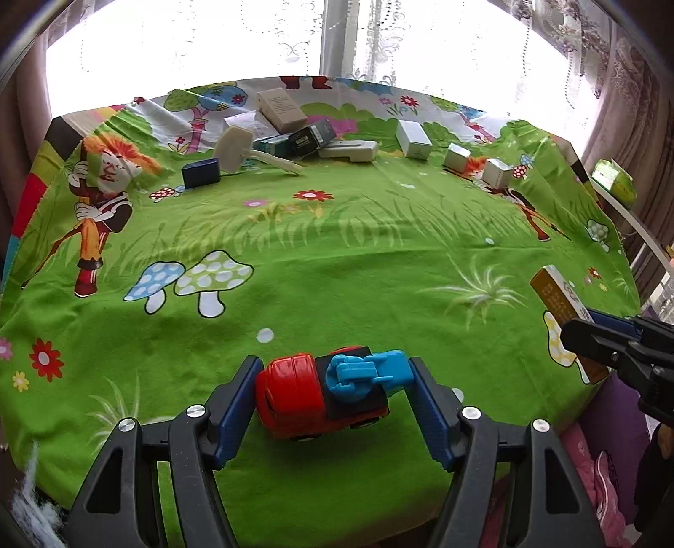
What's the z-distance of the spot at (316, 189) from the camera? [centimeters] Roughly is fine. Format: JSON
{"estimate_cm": 27}

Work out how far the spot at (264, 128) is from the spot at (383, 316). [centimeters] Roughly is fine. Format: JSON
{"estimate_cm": 36}

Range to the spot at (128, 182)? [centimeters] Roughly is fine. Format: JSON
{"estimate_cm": 24}

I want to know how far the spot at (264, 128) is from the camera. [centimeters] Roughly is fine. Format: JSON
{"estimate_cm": 34}

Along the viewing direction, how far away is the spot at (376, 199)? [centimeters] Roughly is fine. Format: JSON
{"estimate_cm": 27}

